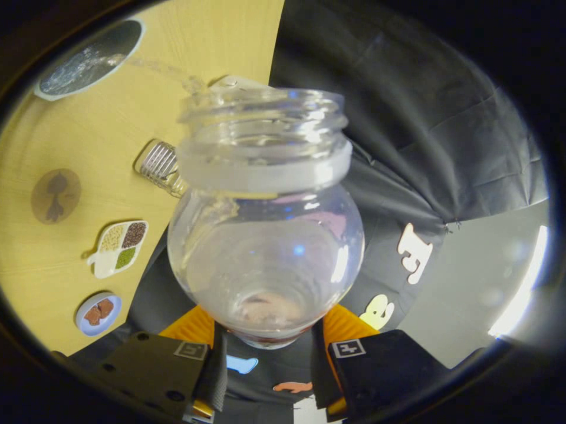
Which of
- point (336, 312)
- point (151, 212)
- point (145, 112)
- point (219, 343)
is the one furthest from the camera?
point (151, 212)

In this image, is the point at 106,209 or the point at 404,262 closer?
the point at 106,209

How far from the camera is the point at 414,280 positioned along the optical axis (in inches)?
34.48

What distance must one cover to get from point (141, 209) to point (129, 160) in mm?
150

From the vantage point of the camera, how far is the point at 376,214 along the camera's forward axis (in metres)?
0.864

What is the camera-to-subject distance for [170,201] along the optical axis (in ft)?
1.495

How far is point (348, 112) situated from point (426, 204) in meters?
0.805

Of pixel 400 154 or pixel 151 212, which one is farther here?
pixel 400 154

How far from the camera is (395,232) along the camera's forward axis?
2.895 feet

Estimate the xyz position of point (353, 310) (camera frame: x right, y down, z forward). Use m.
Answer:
(0.335, 0.514, 0.745)

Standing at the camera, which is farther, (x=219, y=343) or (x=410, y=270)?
(x=410, y=270)

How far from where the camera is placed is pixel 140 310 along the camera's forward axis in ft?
1.685

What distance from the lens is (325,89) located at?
634 millimetres

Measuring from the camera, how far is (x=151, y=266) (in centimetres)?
57.7

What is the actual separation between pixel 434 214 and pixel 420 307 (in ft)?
2.326

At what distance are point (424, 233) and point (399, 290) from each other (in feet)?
1.404

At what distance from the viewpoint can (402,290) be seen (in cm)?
84.1

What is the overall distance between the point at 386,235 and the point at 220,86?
0.952 m

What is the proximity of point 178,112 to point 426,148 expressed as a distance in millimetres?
956

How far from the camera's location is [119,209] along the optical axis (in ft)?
0.898

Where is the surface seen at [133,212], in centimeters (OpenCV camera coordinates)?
(-31.5, -0.3, 32.1)

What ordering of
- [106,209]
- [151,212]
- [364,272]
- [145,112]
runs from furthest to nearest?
[364,272], [151,212], [106,209], [145,112]

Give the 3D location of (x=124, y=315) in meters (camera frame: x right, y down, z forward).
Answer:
(-0.590, 0.442, 0.432)
